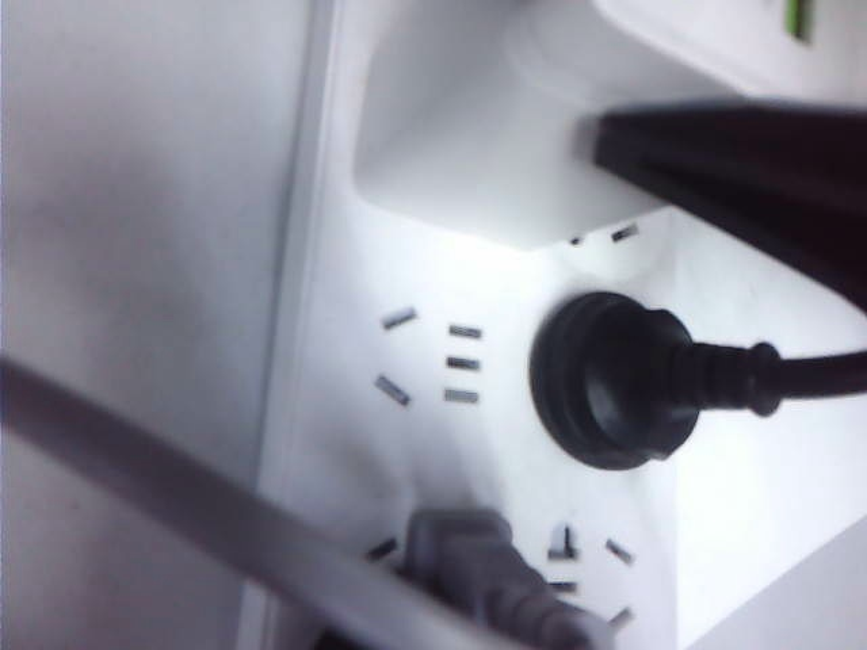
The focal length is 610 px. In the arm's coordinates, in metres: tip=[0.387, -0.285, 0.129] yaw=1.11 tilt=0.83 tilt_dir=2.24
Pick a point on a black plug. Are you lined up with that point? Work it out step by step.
Black plug: at (617, 383)
Spot straight below the gripper: (364, 563)
Gap right in the picture ~ 0.042 m
Gap up in the picture ~ 0.032 m
Picture right, in the arm's axes = (cos(yaw), sin(yaw)) = (cos(1.11), sin(1.11)) = (0.445, 0.896)
Picture up, in the arm's axes = (-sin(yaw), cos(yaw)) = (-0.896, 0.445)
Move = gap right * picture right + gap up * picture up = 0.042 * (0.445, 0.896) + 0.032 * (-0.896, 0.445) = (-0.010, 0.052) m
Goal = tip + move = (0.387, -0.285) + (-0.010, 0.052) = (0.377, -0.233) m
Distance to move = sqrt((-0.010)**2 + 0.052**2) = 0.053 m
Lined up (within 0.02 m)? 0.053 >= 0.02, so no
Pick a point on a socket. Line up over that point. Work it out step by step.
Socket: at (462, 364)
Spot straight below the gripper: (364, 563)
Gap right in the picture ~ 0.016 m
Gap up in the picture ~ 0.035 m
Picture right, in the arm's axes = (cos(yaw), sin(yaw)) = (cos(1.11), sin(1.11)) = (0.445, 0.896)
Picture up, in the arm's axes = (-sin(yaw), cos(yaw)) = (-0.896, 0.445)
Move = gap right * picture right + gap up * picture up = 0.016 * (0.445, 0.896) + 0.035 * (-0.896, 0.445) = (-0.024, 0.030) m
Goal = tip + move = (0.387, -0.285) + (-0.024, 0.030) = (0.363, -0.255) m
Distance to move = sqrt((-0.024)**2 + 0.030**2) = 0.038 m
Already lined up (within 0.02 m)? 0.038 >= 0.02, so no
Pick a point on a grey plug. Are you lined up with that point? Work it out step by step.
Grey plug: at (474, 570)
Spot straight below the gripper: (364, 563)
Gap right in the picture ~ 0.012 m
Gap up in the picture ~ 0.000 m
Picture right, in the arm's axes = (cos(yaw), sin(yaw)) = (cos(1.11), sin(1.11)) = (0.445, 0.896)
Picture up, in the arm's axes = (-sin(yaw), cos(yaw)) = (-0.896, 0.445)
Move = gap right * picture right + gap up * picture up = 0.012 * (0.445, 0.896) + 0.000 * (-0.896, 0.445) = (0.005, 0.011) m
Goal = tip + move = (0.387, -0.285) + (0.005, 0.011) = (0.392, -0.274) m
Distance to move = sqrt(0.005**2 + 0.011**2) = 0.012 m
Lined up (within 0.02 m)? 0.012 < 0.02, so yes
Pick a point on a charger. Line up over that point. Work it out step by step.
Charger: at (474, 136)
Spot straight below the gripper: (364, 563)
Gap right in the picture ~ -0.001 m
Gap up in the picture ~ 0.060 m
Picture right, in the arm's axes = (cos(yaw), sin(yaw)) = (cos(1.11), sin(1.11)) = (0.445, 0.896)
Picture up, in the arm's axes = (-sin(yaw), cos(yaw)) = (-0.896, 0.445)
Move = gap right * picture right + gap up * picture up = -0.001 * (0.445, 0.896) + 0.060 * (-0.896, 0.445) = (-0.054, 0.026) m
Goal = tip + move = (0.387, -0.285) + (-0.054, 0.026) = (0.333, -0.259) m
Distance to move = sqrt((-0.054)**2 + 0.026**2) = 0.060 m
Already lined up (within 0.02 m)? 0.060 >= 0.02, so no
